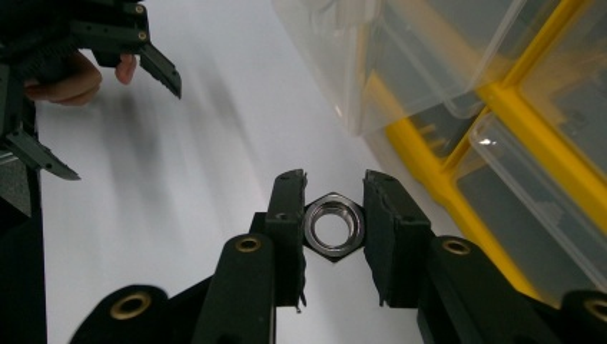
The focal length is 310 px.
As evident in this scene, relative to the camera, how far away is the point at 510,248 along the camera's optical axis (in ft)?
0.693

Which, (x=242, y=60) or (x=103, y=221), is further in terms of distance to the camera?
(x=242, y=60)

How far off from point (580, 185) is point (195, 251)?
248 millimetres

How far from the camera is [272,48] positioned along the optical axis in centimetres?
35.3

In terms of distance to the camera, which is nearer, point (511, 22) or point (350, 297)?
point (511, 22)

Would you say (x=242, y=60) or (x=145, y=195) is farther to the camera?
(x=242, y=60)

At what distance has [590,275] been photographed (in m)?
0.146

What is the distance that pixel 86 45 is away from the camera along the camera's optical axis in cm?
22.5

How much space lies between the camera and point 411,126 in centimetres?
26.7

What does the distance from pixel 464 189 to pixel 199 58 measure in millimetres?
302

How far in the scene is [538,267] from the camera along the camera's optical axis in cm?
19.6

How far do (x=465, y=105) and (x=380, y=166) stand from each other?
0.106 meters

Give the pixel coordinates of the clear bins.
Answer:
(401, 65)

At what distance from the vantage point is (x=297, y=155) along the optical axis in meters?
0.289

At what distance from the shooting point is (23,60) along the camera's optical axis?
20.2cm

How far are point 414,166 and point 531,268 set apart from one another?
0.351ft

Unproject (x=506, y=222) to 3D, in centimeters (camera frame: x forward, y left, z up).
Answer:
(20.8, -13.8, -3.4)

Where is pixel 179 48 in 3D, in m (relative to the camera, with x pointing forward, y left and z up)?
(0.360, 0.143, 0.145)
